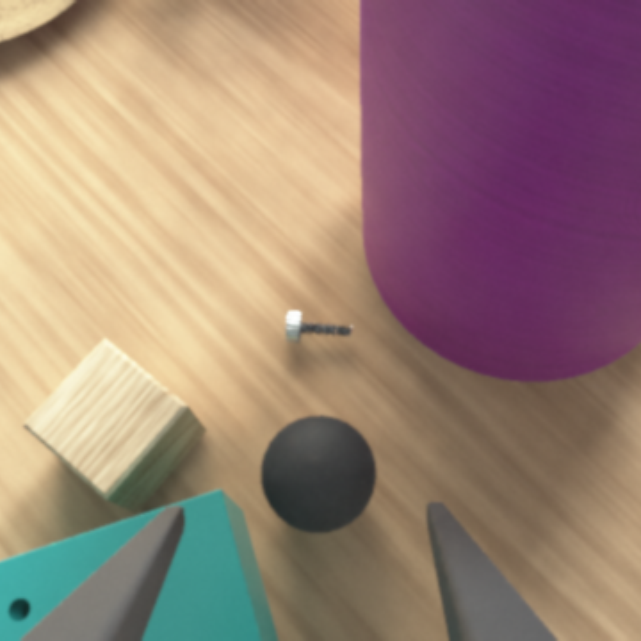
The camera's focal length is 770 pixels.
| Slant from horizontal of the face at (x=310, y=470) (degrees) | 9 |
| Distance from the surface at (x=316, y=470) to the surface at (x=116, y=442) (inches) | 2.6 |
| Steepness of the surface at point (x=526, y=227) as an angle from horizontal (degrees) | 89 |
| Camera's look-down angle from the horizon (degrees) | 69 |
